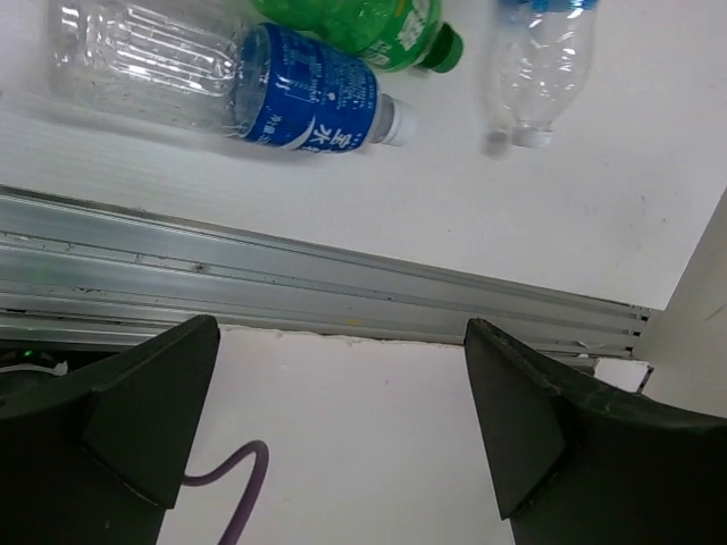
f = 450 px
Prompt: What's the range from the camera to the surface at column 691, row 467 (cm)? Just the number.
Response: 5

Prompt: For the log: distance between the surface at column 429, row 344 and the surface at column 691, row 467 (cm)? Just the number.
Response: 41

Prompt: How far does the camera sit from the surface at column 429, row 344 (cm)? Just the number.
Response: 46

Prompt: Between the surface at column 392, row 396 and the surface at column 462, row 491, which is nearer the lens?
Response: surface at column 392, row 396

Prompt: Say which is nearer to the lens: the surface at column 457, row 470 or the surface at column 358, row 410.
Response: surface at column 358, row 410

